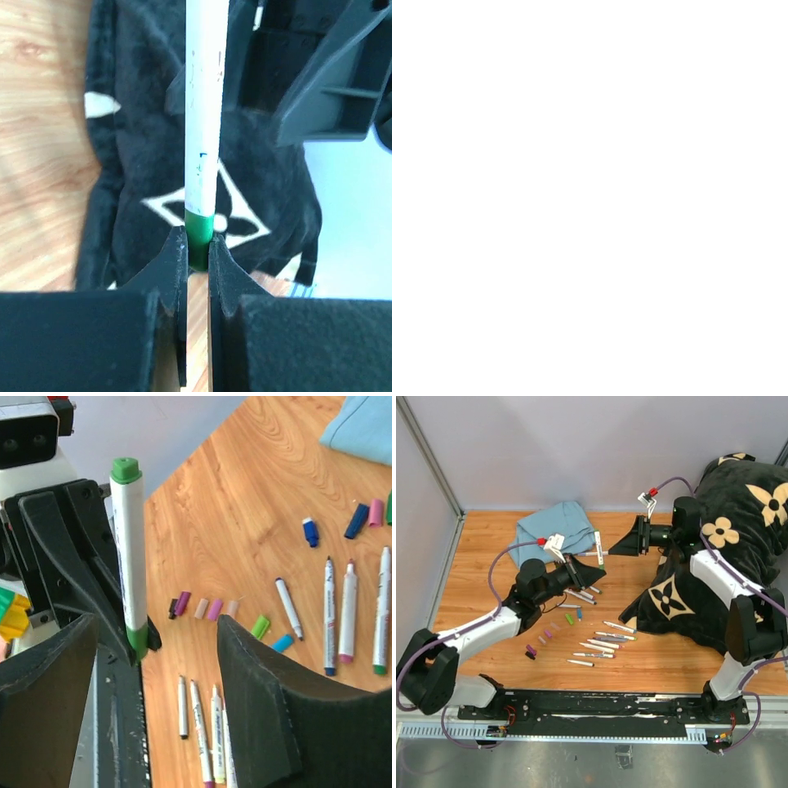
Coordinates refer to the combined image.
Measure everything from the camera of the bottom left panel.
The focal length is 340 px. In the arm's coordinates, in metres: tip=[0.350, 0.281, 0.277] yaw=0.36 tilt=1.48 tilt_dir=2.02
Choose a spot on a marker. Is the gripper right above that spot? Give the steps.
Marker: pixel (127, 555)
Where the gripper would land: (354, 712)
Error right in the picture ≈ 0.000 m
Error up in the picture ≈ 0.026 m
Picture right, in the arm's axes = (cos(yaw), sin(yaw)) = (cos(0.36), sin(0.36)) = (0.936, 0.352)
Picture up, in the arm's axes = (-sin(yaw), cos(yaw)) = (-0.352, 0.936)
Move = error right × picture right + error up × picture up = 0.000 × (0.936, 0.352) + 0.026 × (-0.352, 0.936) = (-0.009, 0.024) m
Target = tip + move = (0.350, 0.281) + (-0.009, 0.024) = (0.341, 0.305) m
Length of the move = √((-0.009)² + 0.024²) = 0.026 m
Lined up (within 0.02 m)? 0.026 ≥ 0.02, so no
